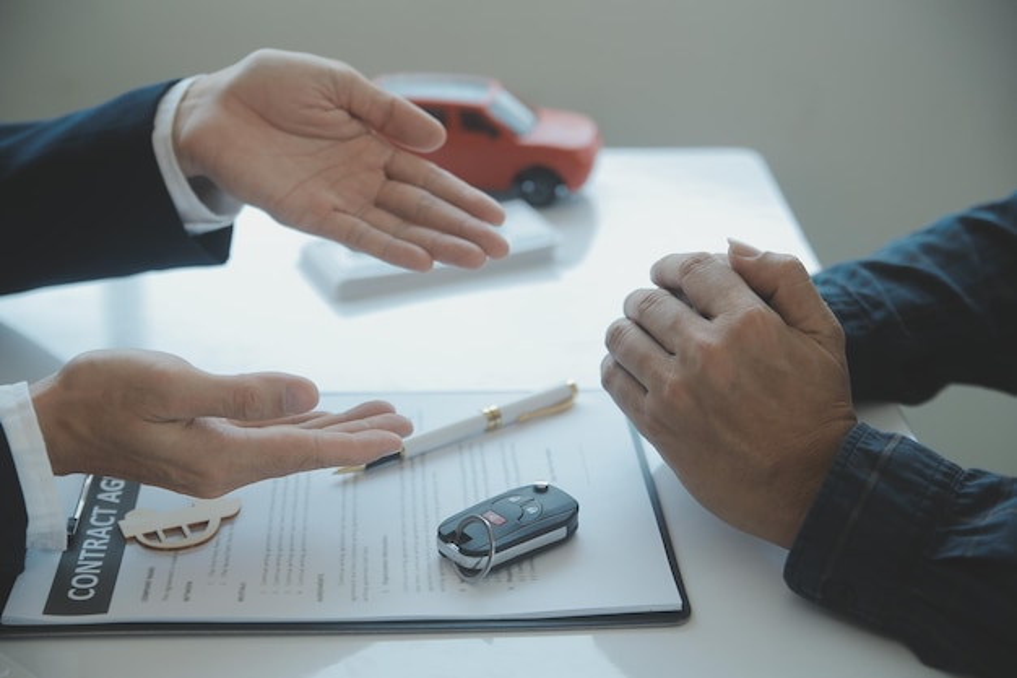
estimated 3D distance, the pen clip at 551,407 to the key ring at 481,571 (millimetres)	144
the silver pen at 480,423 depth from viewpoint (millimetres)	817
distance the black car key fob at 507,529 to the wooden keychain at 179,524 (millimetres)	149
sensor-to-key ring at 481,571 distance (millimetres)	718
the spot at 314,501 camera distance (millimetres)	766
